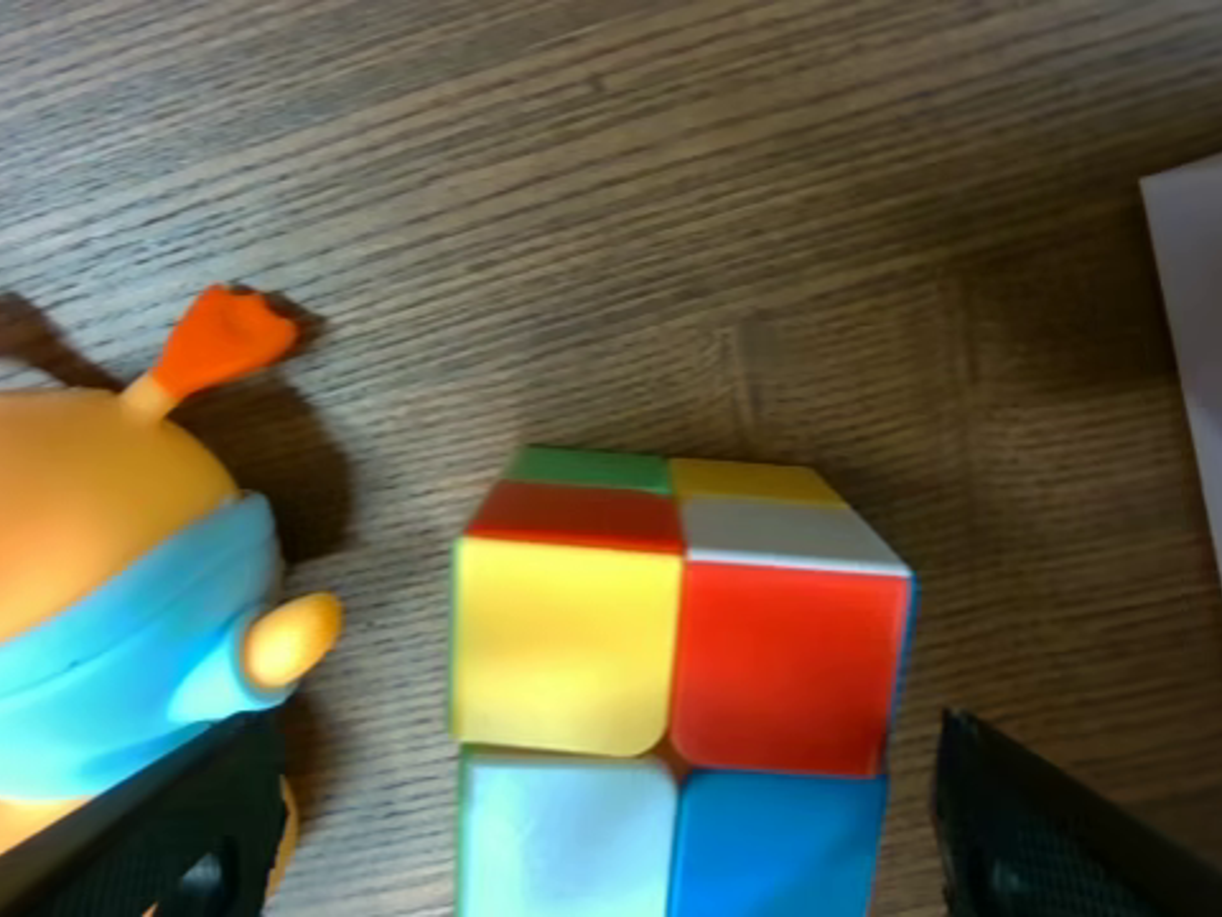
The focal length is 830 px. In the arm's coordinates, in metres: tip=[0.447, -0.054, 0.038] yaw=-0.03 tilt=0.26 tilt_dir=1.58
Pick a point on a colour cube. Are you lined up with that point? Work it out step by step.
Colour cube: pixel (681, 589)
Where the gripper would land: (603, 752)
Offset right in the picture ≈ 0.007 m
Offset up in the picture ≈ 0.020 m
Picture right, in the arm's axes = (cos(yaw), sin(yaw)) = (cos(-0.03), sin(-0.03)) = (1.000, -0.030)
Picture up, in the arm's axes = (-sin(yaw), cos(yaw)) = (0.030, 1.000)
Move = offset right * picture right + offset up * picture up = 0.007 * (1.000, -0.030) + 0.020 * (0.030, 1.000) = (0.008, 0.020) m
Target = tip + move = (0.447, -0.054) + (0.008, 0.020) = (0.455, -0.034) m
Distance to move = sqrt(0.008^2 + 0.020^2) = 0.022 m
Lined up (within 0.02 m)? 0.022 >= 0.02, so no
